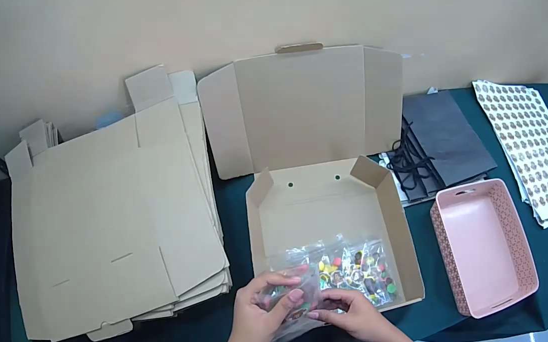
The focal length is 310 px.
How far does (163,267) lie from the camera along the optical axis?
17.57 inches

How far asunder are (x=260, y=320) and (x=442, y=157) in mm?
647

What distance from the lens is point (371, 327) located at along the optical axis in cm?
38.5

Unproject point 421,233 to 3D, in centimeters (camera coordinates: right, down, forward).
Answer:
(36.7, 15.6, 69.2)

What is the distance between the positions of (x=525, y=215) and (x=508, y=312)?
0.911 feet

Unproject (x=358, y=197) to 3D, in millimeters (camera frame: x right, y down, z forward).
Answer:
(209, 66, 743)

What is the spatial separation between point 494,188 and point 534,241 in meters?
0.192

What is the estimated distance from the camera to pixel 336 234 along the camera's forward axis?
2.273 ft

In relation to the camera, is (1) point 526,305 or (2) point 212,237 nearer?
(2) point 212,237

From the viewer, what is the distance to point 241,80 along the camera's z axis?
686 mm

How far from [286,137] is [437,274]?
517mm

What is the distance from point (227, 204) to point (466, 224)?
2.113 feet

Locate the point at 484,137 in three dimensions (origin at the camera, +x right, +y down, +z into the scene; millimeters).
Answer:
(631, -109, 768)

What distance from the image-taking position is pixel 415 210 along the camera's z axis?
2.330ft

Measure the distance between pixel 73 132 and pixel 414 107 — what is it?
3.128 ft

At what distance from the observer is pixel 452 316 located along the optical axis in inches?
23.29

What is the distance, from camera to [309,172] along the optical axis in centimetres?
80.2

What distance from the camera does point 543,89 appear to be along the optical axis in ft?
2.853

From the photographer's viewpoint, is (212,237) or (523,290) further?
(523,290)

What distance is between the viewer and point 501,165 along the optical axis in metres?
0.721
